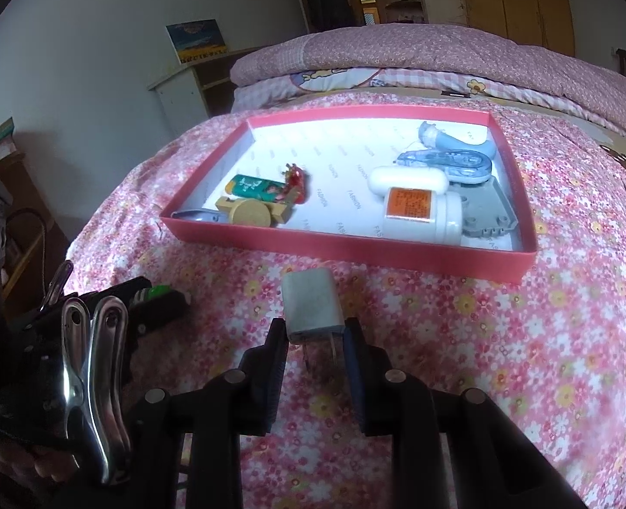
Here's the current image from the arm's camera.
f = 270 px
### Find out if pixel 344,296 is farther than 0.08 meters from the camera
yes

